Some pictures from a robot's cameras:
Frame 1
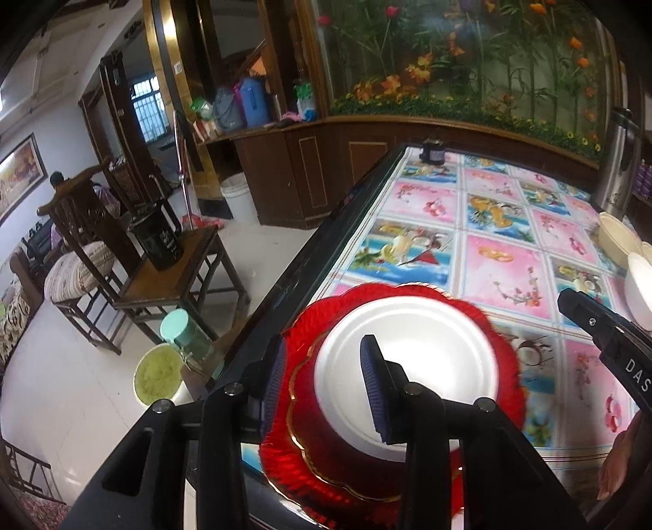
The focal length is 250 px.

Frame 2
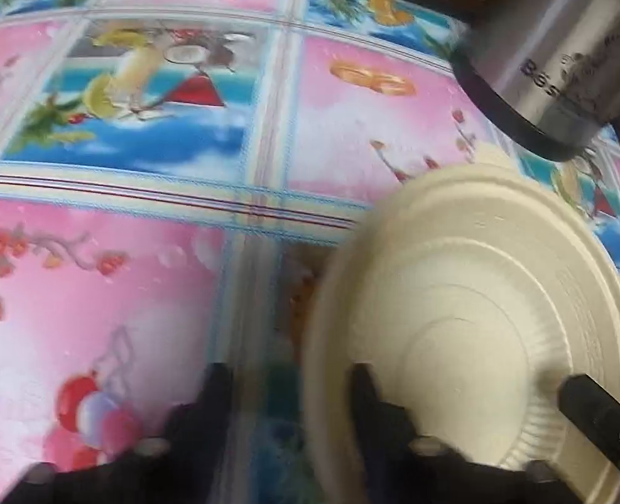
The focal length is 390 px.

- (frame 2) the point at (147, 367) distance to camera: 4.7 inches
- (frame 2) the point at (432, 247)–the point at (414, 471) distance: 3.7 inches
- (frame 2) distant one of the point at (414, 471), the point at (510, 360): the point at (510, 360)
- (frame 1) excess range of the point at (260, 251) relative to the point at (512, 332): 55.4 inches
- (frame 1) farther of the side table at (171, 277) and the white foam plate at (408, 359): the side table
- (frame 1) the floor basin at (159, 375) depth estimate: 25.8 inches
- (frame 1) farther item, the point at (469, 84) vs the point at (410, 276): the point at (469, 84)
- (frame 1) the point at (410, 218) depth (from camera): 14.4 inches
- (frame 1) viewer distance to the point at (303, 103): 46.3 inches
